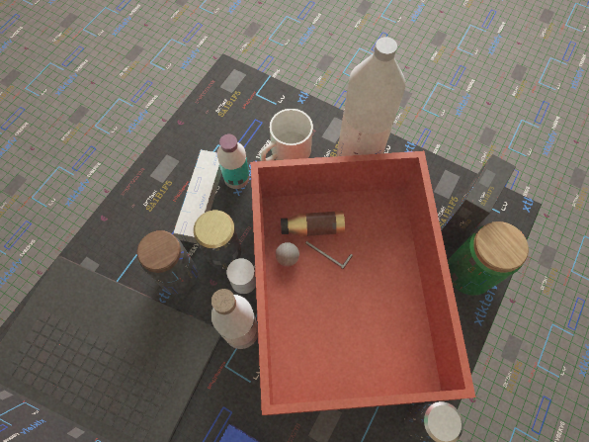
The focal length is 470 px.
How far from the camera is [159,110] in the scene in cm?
199.9

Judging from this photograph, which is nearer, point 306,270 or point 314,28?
point 306,270

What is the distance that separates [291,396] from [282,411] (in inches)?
4.73

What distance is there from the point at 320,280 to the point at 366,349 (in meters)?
0.142

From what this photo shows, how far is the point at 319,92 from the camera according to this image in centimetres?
203.7

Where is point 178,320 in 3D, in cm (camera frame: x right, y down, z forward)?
(-19.9, 17.1, 80.8)

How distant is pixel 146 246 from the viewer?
72.1 cm

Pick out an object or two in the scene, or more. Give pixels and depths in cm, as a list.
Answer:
- mug (289,132): 96.4 cm
- cylinder (241,276): 78.8 cm
- can (217,238): 74.9 cm
- ball (287,254): 82.0 cm

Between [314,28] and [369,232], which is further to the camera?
[314,28]

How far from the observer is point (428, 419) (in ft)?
2.088

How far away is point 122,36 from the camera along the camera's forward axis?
215.6 centimetres

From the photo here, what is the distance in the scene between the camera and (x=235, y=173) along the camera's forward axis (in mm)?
862

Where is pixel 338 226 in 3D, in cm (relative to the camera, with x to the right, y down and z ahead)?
(7.9, 1.1, 84.6)

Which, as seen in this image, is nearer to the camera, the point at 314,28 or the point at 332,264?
the point at 332,264

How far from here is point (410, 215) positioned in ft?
2.897

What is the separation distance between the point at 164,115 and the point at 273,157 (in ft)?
4.028

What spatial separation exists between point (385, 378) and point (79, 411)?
0.497 meters

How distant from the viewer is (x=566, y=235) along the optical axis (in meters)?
1.784
